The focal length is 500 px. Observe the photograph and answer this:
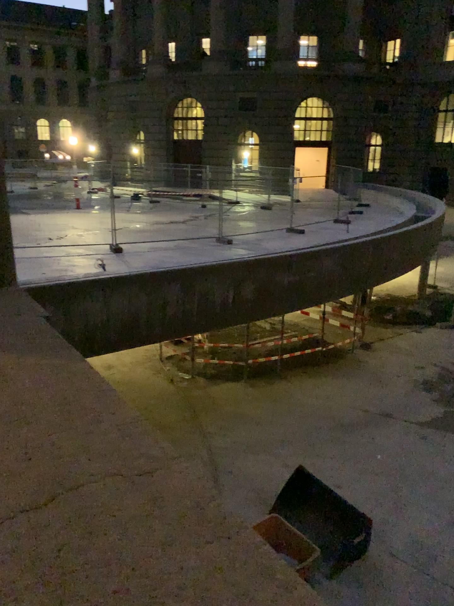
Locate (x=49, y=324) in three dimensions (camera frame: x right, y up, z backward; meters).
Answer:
(-0.51, -0.08, -1.46)

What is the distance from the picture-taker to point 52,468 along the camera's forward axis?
784 millimetres

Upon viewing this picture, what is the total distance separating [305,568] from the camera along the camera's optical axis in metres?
0.63

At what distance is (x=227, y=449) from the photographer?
91cm

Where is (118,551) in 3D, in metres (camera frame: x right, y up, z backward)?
(-0.13, -0.32, -0.62)

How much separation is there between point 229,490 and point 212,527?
0.10 meters

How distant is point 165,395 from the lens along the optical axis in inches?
43.9

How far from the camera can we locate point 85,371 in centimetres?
114

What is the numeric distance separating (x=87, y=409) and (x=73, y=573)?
39 cm

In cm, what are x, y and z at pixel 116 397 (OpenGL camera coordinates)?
(-23, -21, -103)

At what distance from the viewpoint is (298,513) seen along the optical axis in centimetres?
70

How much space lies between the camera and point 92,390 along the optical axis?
3.44 ft

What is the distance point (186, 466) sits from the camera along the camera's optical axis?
0.81 meters

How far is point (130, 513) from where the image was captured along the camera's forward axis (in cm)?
69
